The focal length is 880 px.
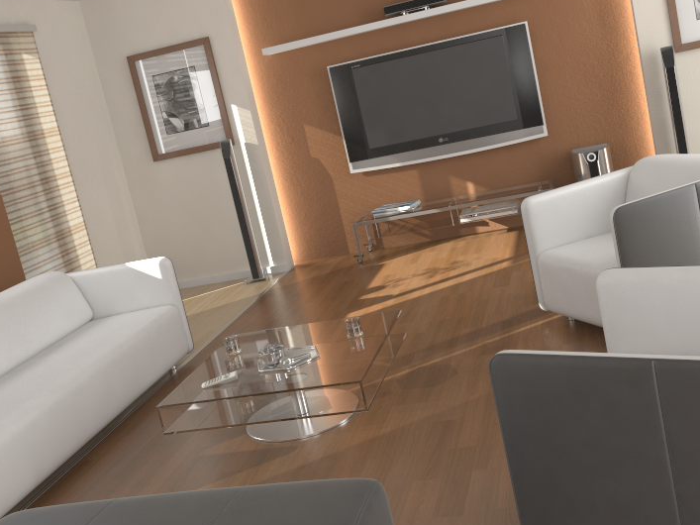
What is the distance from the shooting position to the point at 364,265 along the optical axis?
6823 millimetres

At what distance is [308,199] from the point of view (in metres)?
7.36

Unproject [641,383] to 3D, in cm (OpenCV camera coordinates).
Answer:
(70, 29, 212)

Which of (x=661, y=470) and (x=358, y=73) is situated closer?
(x=661, y=470)

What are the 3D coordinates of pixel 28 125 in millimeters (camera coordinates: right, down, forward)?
(-2276, -971, 6179)

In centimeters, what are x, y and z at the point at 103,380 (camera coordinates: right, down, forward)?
(-121, 58, 433)

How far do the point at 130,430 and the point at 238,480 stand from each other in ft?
3.49

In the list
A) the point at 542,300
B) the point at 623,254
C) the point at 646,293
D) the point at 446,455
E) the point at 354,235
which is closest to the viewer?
the point at 646,293

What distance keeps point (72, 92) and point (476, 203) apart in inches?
128

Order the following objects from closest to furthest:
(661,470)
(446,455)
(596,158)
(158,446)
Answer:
(661,470)
(446,455)
(158,446)
(596,158)

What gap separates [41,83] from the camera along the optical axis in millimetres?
6402

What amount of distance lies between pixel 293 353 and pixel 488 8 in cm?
377

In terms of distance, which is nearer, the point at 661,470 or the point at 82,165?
the point at 661,470

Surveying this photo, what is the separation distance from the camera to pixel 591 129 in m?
6.69

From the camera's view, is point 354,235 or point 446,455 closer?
point 446,455

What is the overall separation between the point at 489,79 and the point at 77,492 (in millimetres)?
4359

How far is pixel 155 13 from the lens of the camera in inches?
275

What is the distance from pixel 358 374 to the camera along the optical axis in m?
3.52

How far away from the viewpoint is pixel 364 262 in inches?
274

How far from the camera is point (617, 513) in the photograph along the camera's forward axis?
89.6 inches

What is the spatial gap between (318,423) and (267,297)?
2678 millimetres

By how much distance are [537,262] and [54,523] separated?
270 cm

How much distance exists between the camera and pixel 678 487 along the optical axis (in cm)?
215
